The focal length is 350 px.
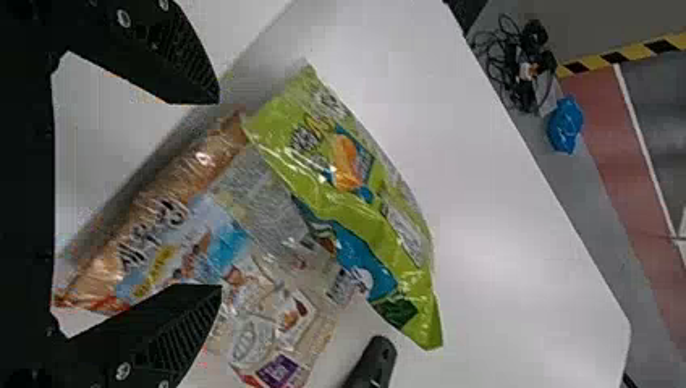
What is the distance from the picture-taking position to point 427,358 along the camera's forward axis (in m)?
0.451

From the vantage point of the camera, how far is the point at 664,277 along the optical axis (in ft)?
11.995

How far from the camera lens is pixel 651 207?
3415 millimetres

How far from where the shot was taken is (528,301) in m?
0.592

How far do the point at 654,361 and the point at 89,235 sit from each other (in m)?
4.845

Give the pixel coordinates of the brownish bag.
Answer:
(162, 235)

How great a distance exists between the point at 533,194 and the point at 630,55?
1.834 metres

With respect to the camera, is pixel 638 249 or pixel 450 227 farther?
pixel 638 249

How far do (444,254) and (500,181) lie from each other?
0.163 meters

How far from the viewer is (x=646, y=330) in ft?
10.945

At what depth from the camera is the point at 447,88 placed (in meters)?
0.465

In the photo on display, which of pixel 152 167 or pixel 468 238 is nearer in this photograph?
pixel 152 167

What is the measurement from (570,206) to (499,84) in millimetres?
1147

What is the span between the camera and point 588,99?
2527 millimetres

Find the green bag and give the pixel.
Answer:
(356, 201)

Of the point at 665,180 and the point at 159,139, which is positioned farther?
the point at 665,180

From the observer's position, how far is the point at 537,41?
6.228 ft

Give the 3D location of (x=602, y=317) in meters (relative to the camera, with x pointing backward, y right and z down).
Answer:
(-0.778, 0.568, 0.280)

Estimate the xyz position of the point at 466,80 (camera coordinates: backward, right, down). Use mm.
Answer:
(-489, 165, -157)
